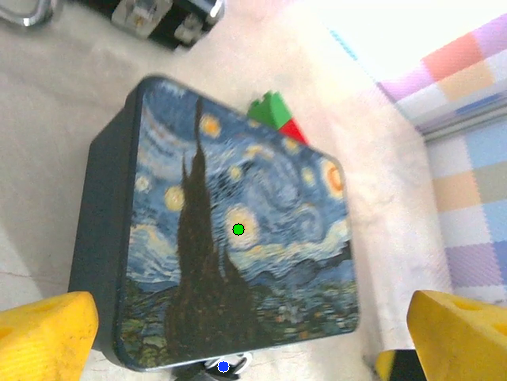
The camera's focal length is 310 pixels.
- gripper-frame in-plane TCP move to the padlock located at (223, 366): Left: 1.6 cm, down: 10.2 cm.
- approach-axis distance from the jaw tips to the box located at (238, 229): 6.6 cm.
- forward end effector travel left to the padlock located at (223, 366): 5.2 cm.
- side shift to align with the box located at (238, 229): Left: 0.6 cm.
